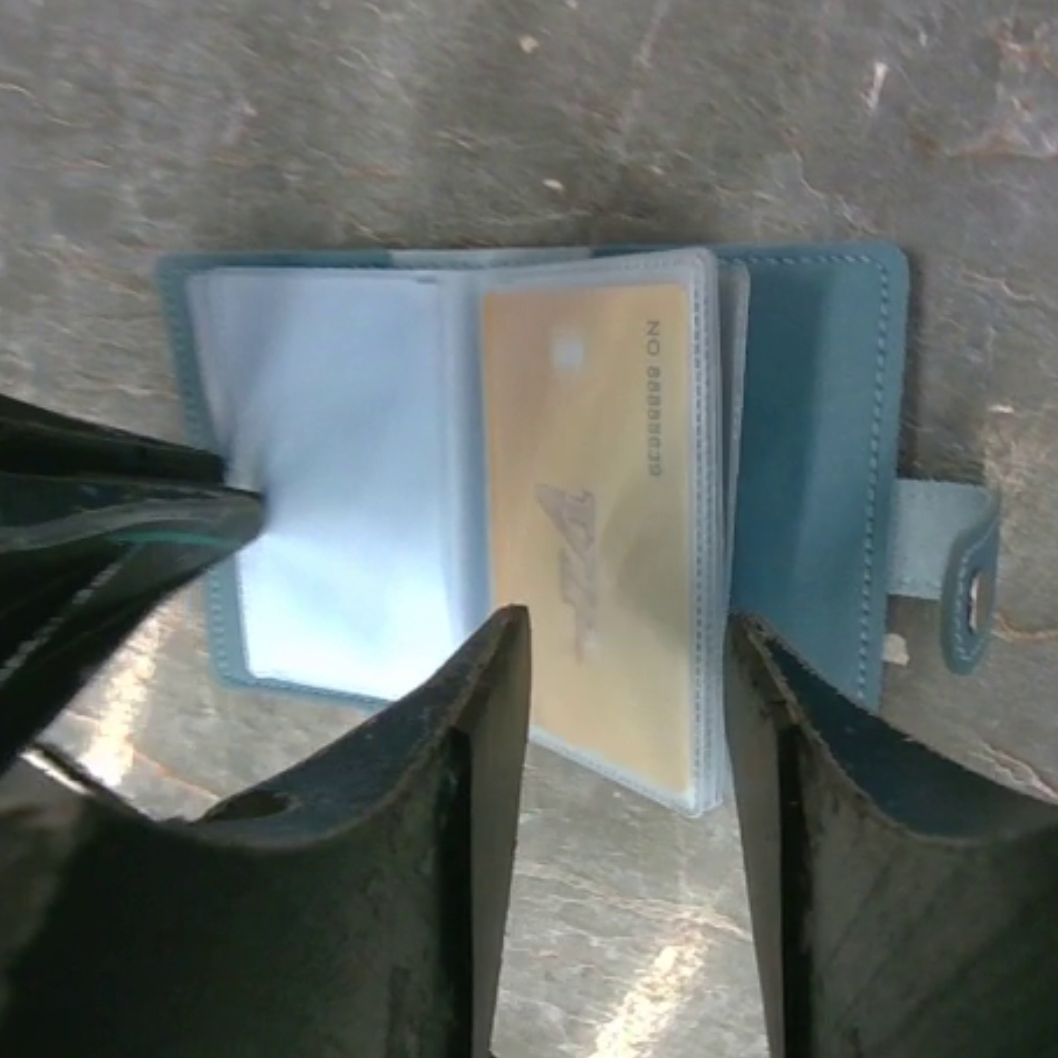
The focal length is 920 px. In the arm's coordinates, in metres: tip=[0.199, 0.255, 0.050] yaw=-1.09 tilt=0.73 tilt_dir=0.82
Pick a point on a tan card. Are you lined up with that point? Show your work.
Tan card: pixel (586, 367)
Spot straight below the gripper: (641, 611)
Offset right in the picture: about -0.012 m
Offset up in the picture: about 0.042 m
Picture right, in the arm's axes = (cos(yaw), sin(yaw)) = (cos(-1.09), sin(-1.09)) = (0.462, -0.887)
Picture up, in the arm's axes = (-sin(yaw), cos(yaw)) = (0.887, 0.462)
Move = offset right * picture right + offset up * picture up = -0.012 * (0.462, -0.887) + 0.042 * (0.887, 0.462) = (0.032, 0.030) m
New position = tip + move = (0.199, 0.255) + (0.032, 0.030) = (0.231, 0.285) m
Length of the move = sqrt(0.032^2 + 0.030^2) = 0.044 m
Lined up (within 0.02 m)? 0.044 >= 0.02, so no
